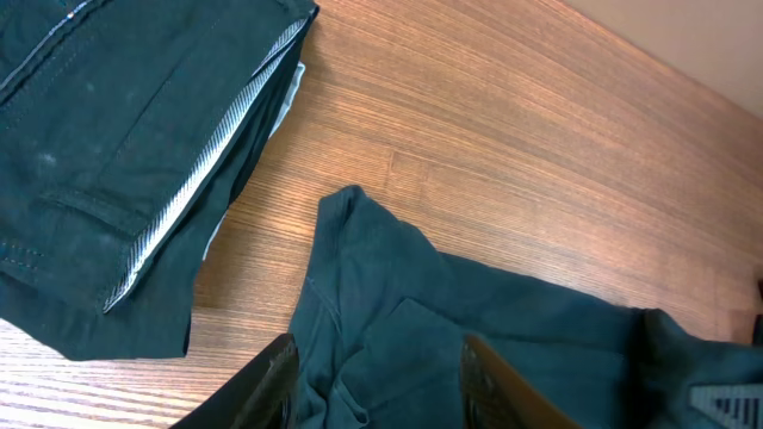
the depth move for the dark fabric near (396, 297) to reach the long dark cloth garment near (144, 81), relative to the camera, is closer
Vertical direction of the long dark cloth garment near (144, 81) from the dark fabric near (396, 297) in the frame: up
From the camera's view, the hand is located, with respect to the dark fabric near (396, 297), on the left.
